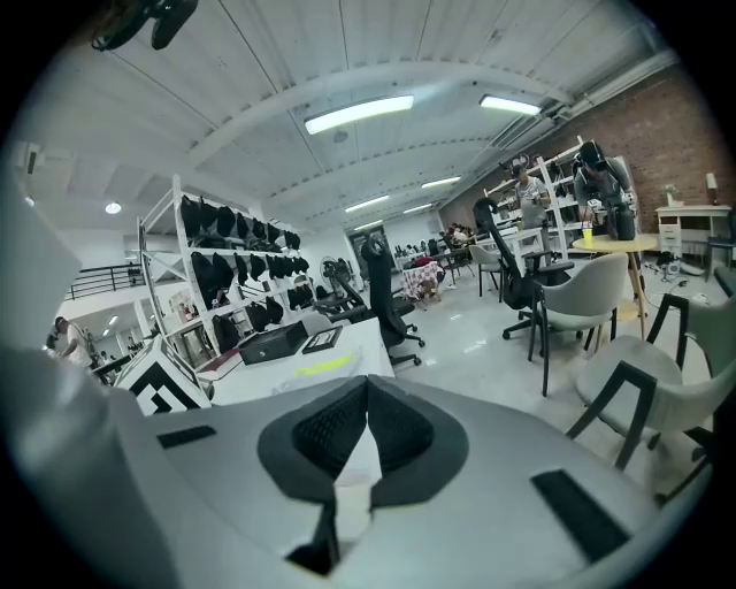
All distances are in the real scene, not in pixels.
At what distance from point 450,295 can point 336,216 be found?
3559 millimetres

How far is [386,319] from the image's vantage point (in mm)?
1117

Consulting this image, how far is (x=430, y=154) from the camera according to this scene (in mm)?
2989

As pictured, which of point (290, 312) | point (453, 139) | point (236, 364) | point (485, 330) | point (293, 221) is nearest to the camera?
point (236, 364)

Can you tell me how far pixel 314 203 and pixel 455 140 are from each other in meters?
3.402

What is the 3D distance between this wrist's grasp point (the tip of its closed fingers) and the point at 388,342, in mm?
1084

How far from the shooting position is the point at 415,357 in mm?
1346

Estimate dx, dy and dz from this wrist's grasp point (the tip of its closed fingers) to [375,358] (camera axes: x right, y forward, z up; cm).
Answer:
(2.6, 26.9, -9.6)

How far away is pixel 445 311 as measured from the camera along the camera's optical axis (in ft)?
7.217

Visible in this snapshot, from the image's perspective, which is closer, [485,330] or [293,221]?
[485,330]

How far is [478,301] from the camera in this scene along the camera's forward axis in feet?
6.828

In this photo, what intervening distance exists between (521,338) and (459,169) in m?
4.816

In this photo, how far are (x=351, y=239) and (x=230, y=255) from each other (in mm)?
3768

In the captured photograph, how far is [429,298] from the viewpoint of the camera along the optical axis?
2928 millimetres

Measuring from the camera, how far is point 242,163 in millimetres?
1741

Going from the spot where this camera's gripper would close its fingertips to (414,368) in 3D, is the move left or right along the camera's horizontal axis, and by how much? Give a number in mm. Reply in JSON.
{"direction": "right", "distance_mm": 398}

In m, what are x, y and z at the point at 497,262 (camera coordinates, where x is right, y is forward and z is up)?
(1.553, 1.772, 0.349)

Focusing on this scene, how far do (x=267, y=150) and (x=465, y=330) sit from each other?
3.237 meters

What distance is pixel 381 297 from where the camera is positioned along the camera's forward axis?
1145 millimetres

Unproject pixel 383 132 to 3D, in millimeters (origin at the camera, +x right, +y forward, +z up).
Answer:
(256, 2118, 2458)

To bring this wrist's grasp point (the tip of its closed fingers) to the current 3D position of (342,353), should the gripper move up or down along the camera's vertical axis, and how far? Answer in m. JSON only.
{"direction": "down", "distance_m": 0.112}

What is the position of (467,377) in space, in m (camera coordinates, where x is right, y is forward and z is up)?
(0.695, 1.033, -0.594)

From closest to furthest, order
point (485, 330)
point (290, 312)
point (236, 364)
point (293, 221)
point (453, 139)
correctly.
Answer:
1. point (236, 364)
2. point (485, 330)
3. point (290, 312)
4. point (453, 139)
5. point (293, 221)

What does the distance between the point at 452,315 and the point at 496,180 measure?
13.117 ft

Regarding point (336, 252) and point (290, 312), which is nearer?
point (290, 312)

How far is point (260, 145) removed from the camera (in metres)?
1.593

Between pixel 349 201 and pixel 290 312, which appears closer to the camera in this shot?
pixel 290 312
